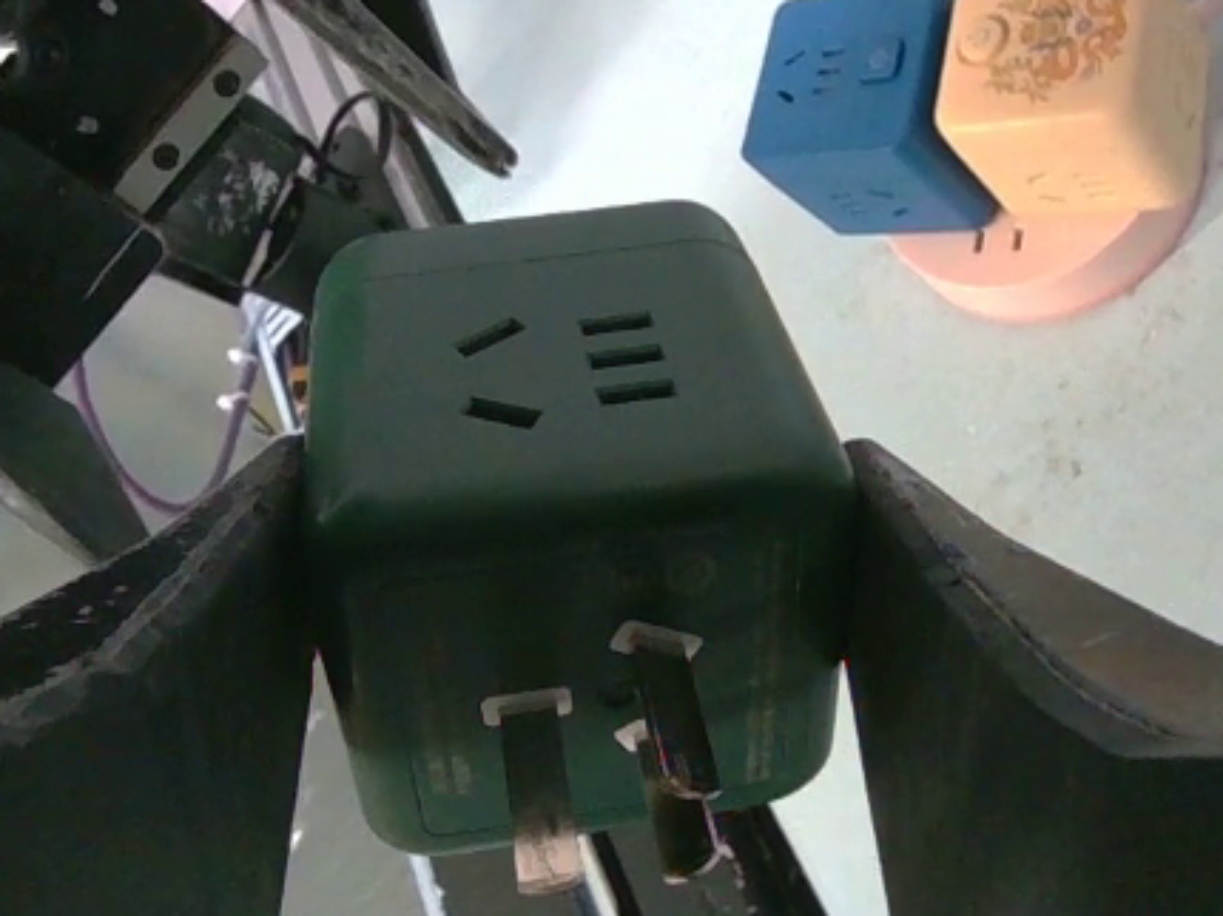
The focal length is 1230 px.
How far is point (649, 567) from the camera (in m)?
0.12
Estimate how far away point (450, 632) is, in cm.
12.2
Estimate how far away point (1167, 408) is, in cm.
36.2
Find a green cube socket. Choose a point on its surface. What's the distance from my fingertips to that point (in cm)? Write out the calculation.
Where the fingertips would meet: pixel (581, 459), depth ≈ 14.9 cm
Green cube socket: pixel (581, 479), depth ≈ 11.9 cm
Forward = object depth − fingertip depth = 11.9 − 14.9 = -3.0 cm
Right of the fingertips ≈ 0.0 cm
Down from the fingertips ≈ -0.2 cm
Total distance = √(forward² + right² + down²) = √((-3.0)² + 0.0² + (-0.2)²) = 3.0 cm
